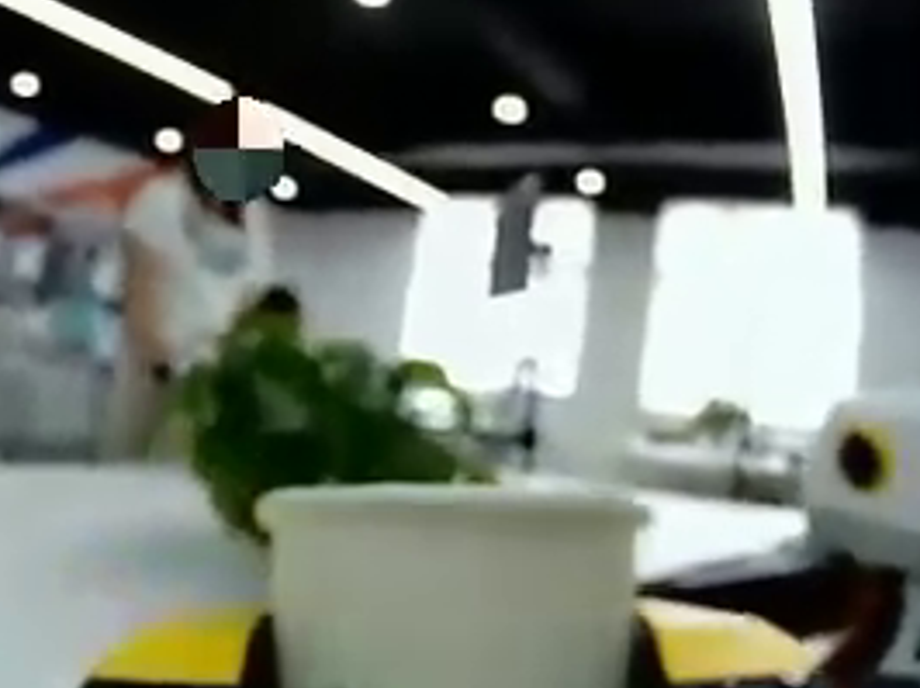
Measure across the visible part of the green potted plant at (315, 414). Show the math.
Real size ≈ 30.2 cm
Endpoints: (184, 450), (444, 379)
Size in the image = √((444 − 184)² + (450 − 379)²) = 270 px
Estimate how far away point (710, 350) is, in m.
5.233
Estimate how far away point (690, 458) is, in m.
3.165
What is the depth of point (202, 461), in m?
0.774
